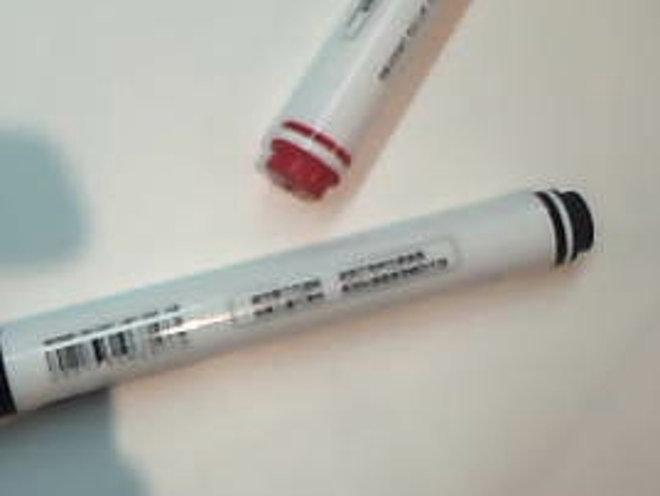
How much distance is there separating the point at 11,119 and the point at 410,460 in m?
0.100

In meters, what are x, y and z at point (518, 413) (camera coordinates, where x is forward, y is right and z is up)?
(0.225, 0.038, -0.033)

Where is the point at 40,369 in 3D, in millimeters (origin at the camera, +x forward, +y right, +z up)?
(192, -49, -21)

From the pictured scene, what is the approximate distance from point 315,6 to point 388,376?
0.075 metres

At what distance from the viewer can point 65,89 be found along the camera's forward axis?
209 mm

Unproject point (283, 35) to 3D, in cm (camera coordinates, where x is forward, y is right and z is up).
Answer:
(21.8, -0.9, 4.2)

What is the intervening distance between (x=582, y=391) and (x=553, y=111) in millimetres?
57

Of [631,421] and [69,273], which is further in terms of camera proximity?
[631,421]

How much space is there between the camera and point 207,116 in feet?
0.704

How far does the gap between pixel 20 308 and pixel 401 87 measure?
0.279 ft

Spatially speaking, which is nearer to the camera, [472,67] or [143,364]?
[143,364]

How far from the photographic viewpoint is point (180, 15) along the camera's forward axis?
214 mm

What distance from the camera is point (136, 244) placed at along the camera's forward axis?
21.0cm

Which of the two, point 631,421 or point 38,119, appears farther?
point 631,421

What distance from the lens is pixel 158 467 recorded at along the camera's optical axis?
21.0cm

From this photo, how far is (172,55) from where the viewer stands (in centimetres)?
21.4

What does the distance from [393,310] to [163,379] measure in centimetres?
4.6

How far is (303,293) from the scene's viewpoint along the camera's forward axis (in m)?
0.203

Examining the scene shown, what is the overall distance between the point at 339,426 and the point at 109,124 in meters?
0.073

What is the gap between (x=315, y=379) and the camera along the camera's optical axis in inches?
8.53

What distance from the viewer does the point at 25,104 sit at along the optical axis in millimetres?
207
